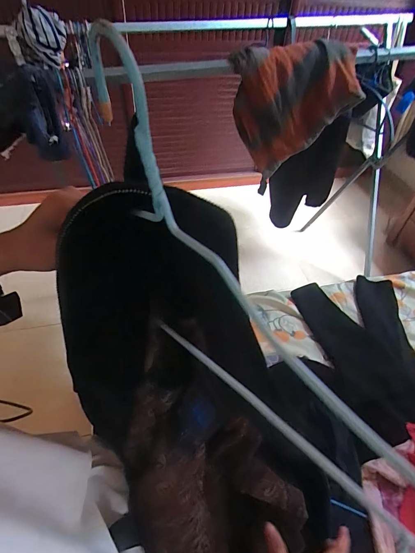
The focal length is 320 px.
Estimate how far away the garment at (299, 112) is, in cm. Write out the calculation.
Opposite edges: (263, 47), (263, 194)
True size ~ 43.4 cm
Apparent size = 194 - 47 = 147 px
Depth = focal length * true size / apparent size = 320 * 43.4 / 147 = 94.5 cm
